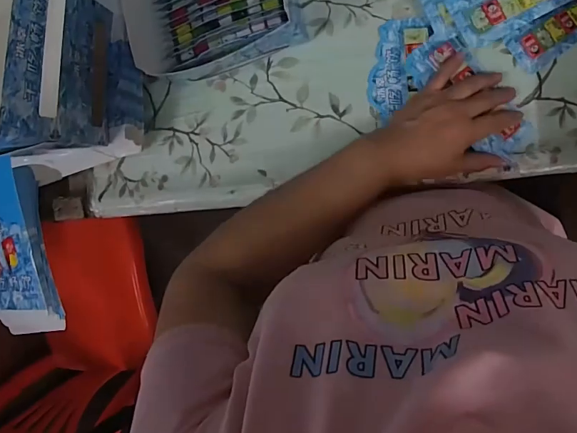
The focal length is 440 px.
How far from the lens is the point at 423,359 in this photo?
8.26 inches

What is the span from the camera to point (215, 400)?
22.3 cm

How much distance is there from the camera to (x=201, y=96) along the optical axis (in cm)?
48.9

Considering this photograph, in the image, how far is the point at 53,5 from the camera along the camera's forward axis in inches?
13.20

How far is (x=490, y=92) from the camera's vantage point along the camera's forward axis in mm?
395

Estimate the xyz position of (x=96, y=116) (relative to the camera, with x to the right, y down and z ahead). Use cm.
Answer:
(-21.1, -9.7, 43.0)

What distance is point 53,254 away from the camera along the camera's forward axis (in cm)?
83.4

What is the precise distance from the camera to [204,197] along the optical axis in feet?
1.605

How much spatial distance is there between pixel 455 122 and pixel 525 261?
0.184 m

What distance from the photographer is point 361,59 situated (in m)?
0.437

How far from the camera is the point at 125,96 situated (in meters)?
0.451

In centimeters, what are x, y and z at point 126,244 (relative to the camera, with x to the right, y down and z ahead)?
(-31.5, 5.9, 80.7)

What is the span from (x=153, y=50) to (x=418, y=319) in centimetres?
38.5

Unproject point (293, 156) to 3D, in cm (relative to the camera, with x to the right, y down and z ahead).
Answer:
(0.5, -6.4, 46.9)
